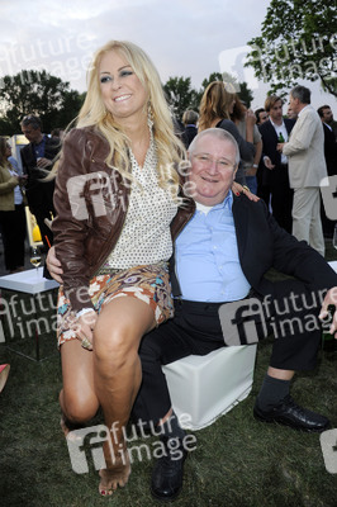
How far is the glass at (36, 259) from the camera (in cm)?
240.0
